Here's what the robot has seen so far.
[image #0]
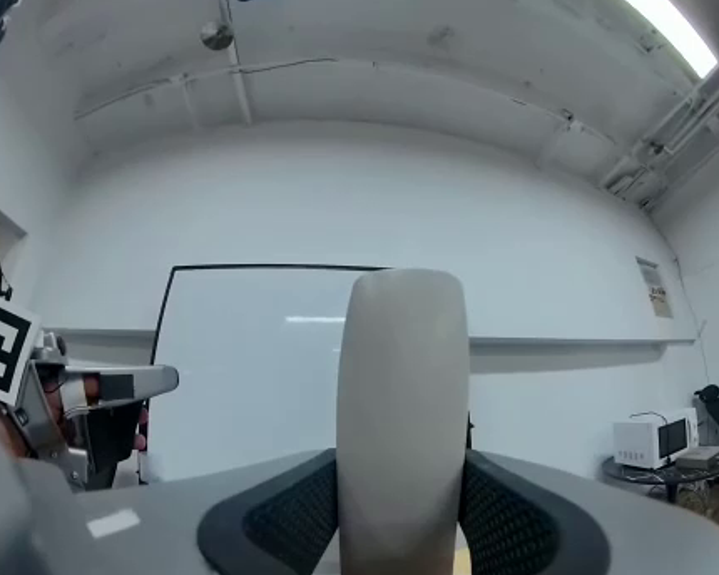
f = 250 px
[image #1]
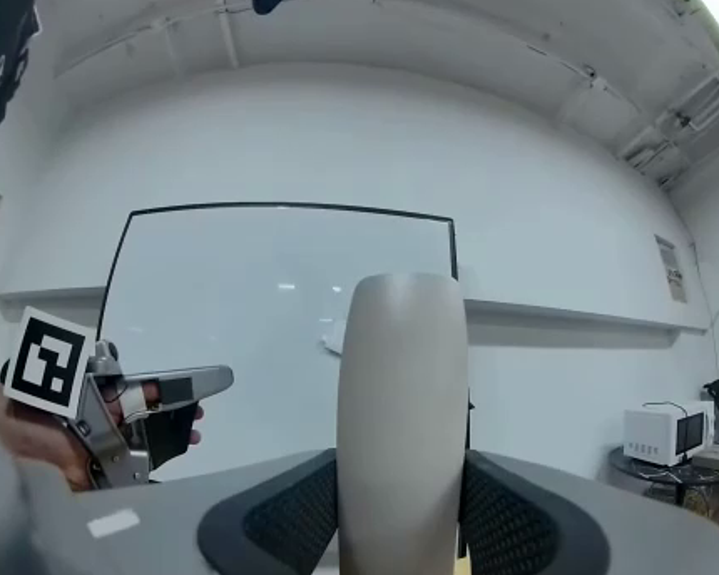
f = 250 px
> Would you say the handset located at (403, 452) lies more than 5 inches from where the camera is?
no
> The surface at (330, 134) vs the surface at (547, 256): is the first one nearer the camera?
no
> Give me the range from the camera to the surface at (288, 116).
49.0 inches
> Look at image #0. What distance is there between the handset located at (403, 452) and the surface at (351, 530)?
1.5 inches
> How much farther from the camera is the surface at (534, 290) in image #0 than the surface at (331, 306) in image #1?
19.8 inches
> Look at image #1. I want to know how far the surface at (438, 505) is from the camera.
2.6 inches
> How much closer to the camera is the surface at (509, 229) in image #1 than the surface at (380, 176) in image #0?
19.4 inches
